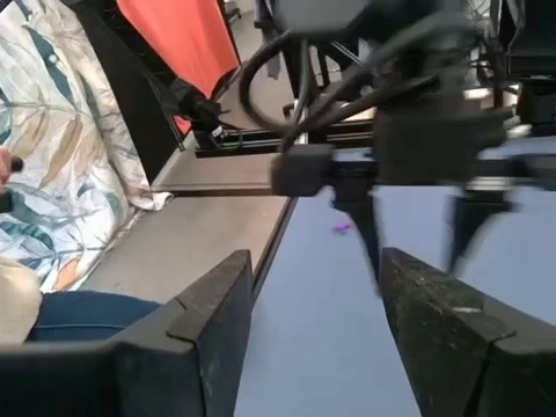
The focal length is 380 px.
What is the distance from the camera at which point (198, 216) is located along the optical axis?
2128mm

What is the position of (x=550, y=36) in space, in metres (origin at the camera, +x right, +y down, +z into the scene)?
(0.363, -0.229, 0.496)

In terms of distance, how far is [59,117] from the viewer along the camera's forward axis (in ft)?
5.728

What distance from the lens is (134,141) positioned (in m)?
2.325

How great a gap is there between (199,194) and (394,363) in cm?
206.7

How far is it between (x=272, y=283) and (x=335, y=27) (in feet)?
1.249

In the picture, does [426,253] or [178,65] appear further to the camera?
[178,65]

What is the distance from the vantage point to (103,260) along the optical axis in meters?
2.008

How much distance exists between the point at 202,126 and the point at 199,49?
103.34 inches

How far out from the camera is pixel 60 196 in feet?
5.805

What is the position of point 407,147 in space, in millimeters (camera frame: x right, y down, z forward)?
(74, -35, 215)

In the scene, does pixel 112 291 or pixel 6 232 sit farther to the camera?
pixel 112 291

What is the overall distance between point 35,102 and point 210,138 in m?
1.269

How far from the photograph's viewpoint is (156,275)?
5.955 ft

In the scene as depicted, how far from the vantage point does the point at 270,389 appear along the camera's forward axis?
389mm

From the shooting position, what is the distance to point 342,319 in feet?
1.417

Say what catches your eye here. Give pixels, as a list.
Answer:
- seated person (15, 174)

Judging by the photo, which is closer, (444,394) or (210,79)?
(444,394)
